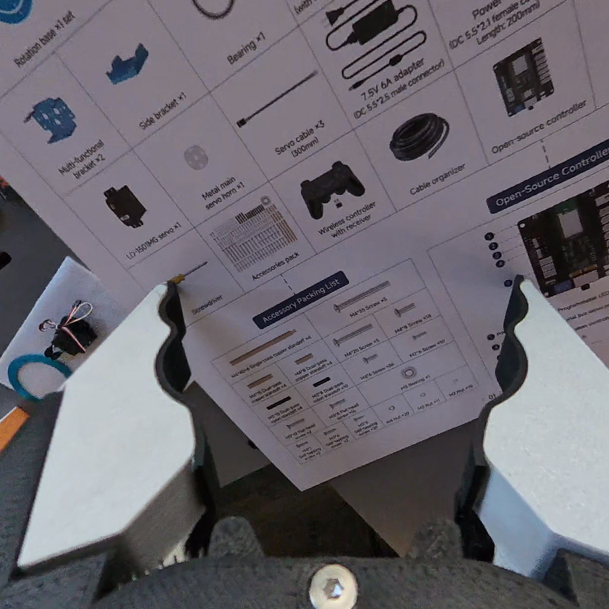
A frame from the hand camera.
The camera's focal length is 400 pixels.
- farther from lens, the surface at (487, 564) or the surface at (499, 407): the surface at (499, 407)
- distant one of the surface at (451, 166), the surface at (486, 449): the surface at (451, 166)
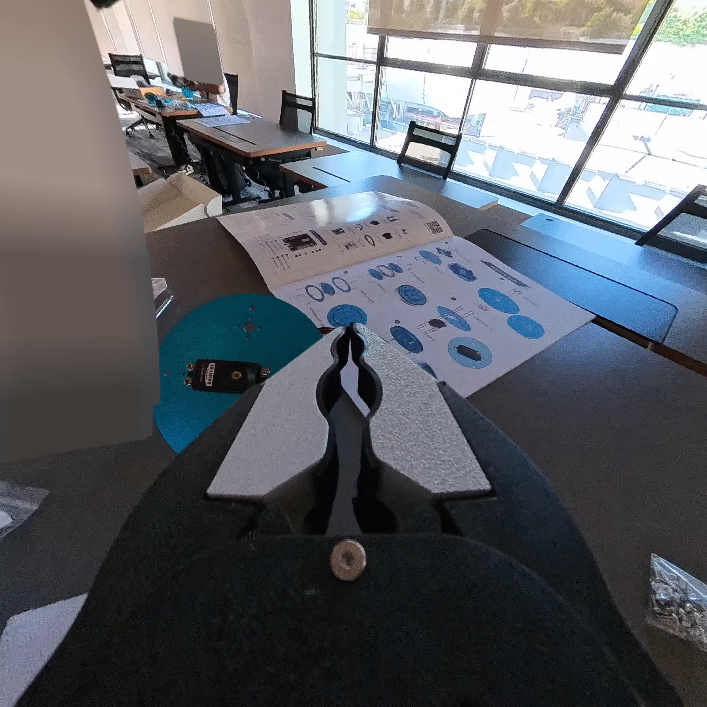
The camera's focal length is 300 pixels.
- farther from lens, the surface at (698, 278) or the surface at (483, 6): the surface at (483, 6)
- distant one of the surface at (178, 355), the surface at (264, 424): the surface at (178, 355)
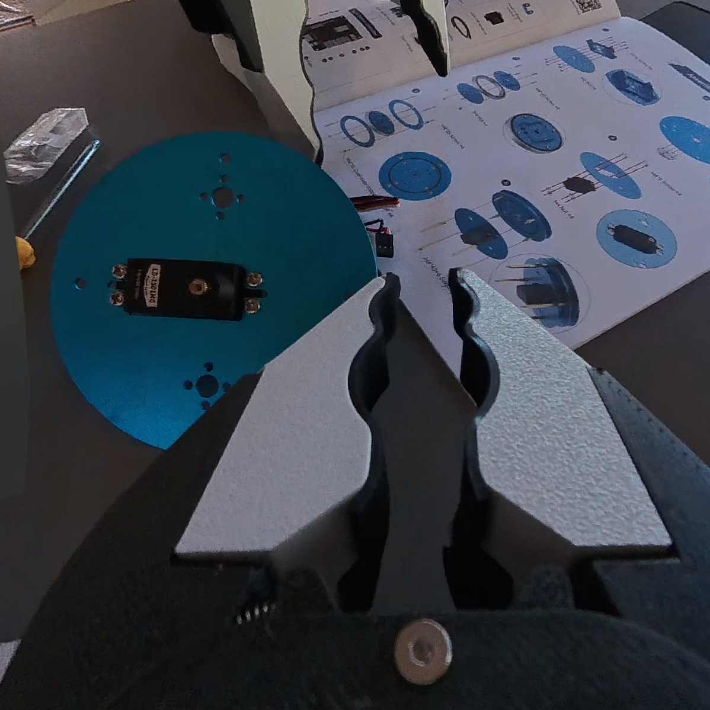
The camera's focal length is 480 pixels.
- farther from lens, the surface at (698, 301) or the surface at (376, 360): the surface at (698, 301)
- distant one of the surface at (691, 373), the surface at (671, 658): the surface at (691, 373)
